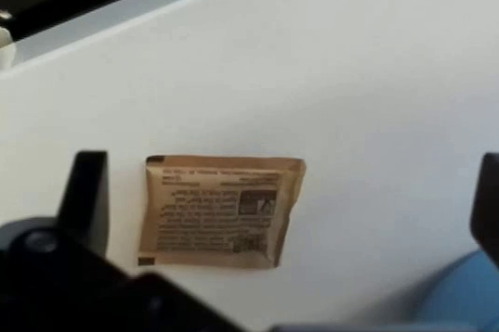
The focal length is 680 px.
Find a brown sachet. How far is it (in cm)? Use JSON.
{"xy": [220, 210], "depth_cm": 25.7}
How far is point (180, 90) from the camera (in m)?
0.251
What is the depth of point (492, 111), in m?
0.258
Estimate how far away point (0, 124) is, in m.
0.254
